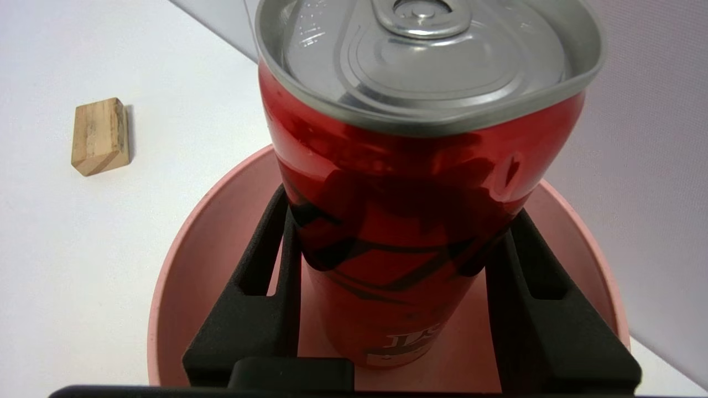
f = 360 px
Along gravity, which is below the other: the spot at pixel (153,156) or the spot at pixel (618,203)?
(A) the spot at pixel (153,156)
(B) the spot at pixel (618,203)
A
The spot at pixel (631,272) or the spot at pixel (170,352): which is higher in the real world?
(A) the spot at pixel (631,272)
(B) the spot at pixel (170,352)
B
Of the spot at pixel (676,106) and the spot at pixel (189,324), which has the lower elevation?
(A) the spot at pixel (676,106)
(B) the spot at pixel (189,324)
B
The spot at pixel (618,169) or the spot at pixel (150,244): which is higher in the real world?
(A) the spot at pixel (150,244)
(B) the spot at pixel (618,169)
B
